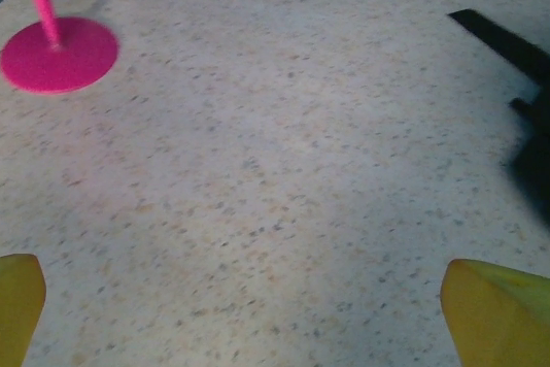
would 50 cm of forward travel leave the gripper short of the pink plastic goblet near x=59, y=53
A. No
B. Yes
A

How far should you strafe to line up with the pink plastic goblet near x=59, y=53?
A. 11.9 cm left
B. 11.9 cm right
A

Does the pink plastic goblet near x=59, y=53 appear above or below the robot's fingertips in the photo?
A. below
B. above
B

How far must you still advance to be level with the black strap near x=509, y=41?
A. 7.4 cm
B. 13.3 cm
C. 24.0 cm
C

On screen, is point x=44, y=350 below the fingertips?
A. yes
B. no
A

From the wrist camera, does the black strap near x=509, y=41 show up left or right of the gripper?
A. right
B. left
A

